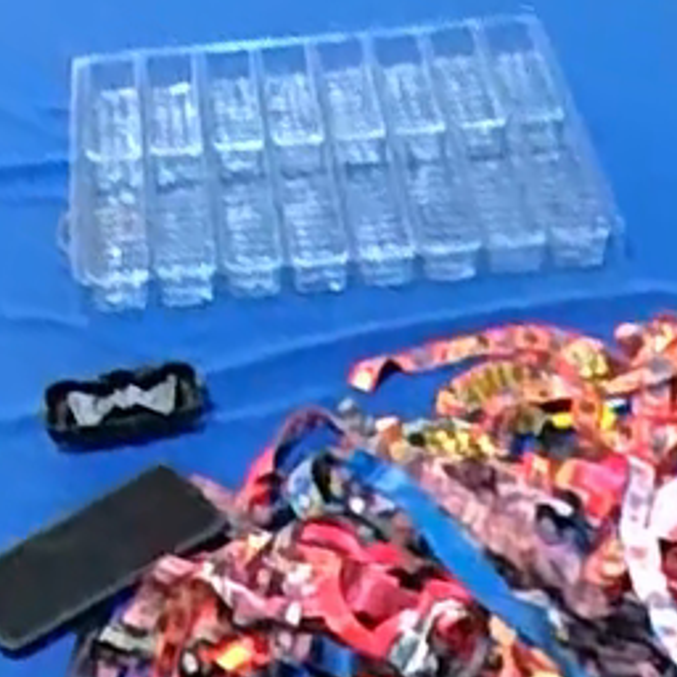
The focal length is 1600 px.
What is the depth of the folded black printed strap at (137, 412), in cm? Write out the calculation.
Edges: (44, 421), (209, 395)
Physical size ≈ 11.7 cm
Size in the image = √((209 - 44)² + (421 - 395)²) = 167 px
Distance = focal length · physical size / size in the image = 1600 · 11.7 / 167 = 112.1 cm
